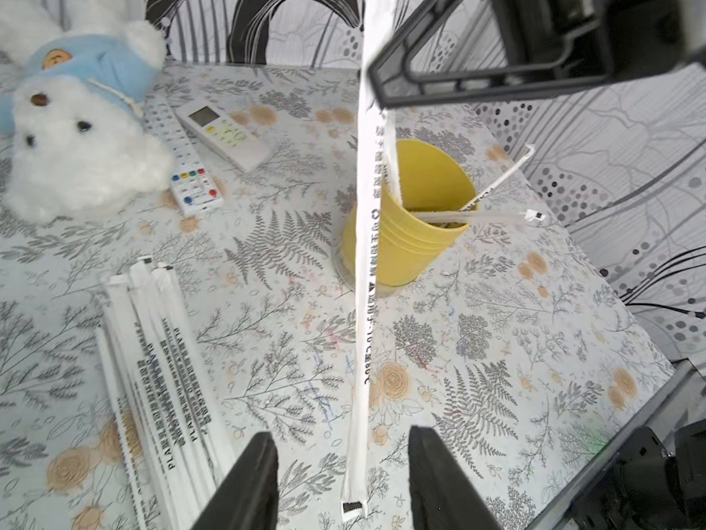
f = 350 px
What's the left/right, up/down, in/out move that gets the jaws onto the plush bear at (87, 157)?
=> 23.0 centimetres left, 0.8 centimetres up, 25.8 centimetres forward.
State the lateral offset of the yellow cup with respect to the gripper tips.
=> 11.2 centimetres right.
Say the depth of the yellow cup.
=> 41.2 centimetres.
